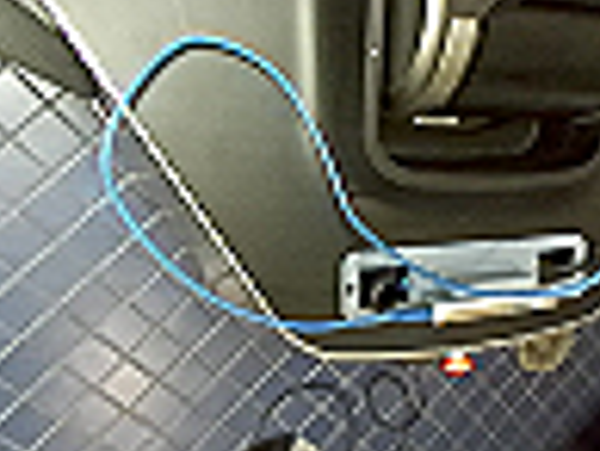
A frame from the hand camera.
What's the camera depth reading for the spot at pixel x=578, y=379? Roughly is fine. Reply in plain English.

The distance from the camera to the spot at pixel x=578, y=379 comes out to 37 in.

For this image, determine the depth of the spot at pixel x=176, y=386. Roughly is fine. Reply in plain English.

The spot at pixel x=176, y=386 sits 28 in from the camera.

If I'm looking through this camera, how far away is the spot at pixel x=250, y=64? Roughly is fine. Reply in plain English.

Measured from the camera, the spot at pixel x=250, y=64 is 14 in away.

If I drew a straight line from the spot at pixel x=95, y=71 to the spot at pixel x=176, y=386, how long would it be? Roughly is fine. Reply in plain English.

The vector from the spot at pixel x=95, y=71 to the spot at pixel x=176, y=386 has a length of 19 in.

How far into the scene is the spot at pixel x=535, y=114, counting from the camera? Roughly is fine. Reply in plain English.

The depth at the spot at pixel x=535, y=114 is 14 in.

